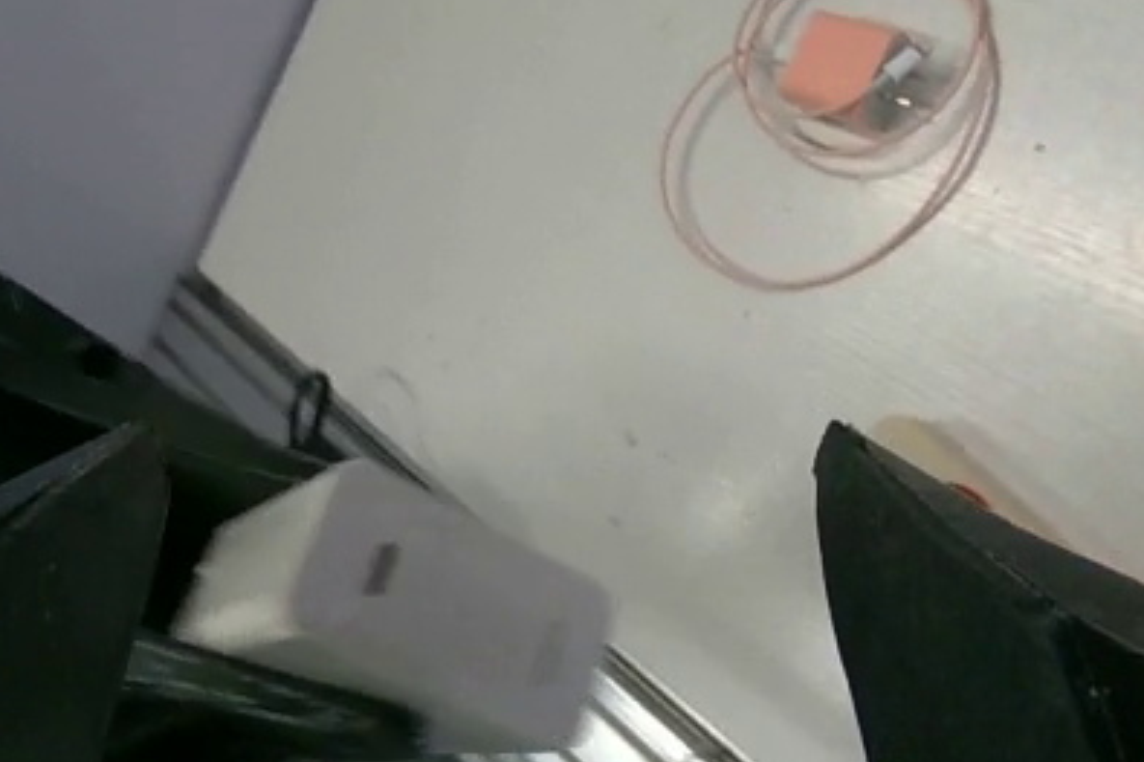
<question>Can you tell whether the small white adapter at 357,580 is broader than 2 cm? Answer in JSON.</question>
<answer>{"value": true}</answer>
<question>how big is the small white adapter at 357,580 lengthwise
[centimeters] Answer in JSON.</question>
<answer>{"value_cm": 7}</answer>
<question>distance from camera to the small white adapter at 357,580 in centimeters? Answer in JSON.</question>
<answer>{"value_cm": 17}</answer>
